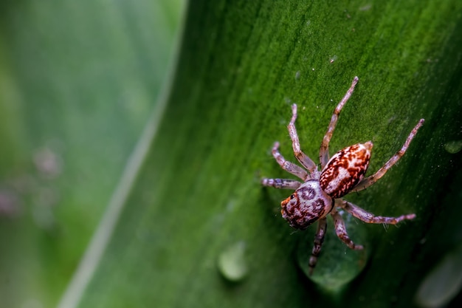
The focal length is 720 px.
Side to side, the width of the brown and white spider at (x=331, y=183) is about 0.011 m.
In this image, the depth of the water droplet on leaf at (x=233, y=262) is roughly 0.050 m.
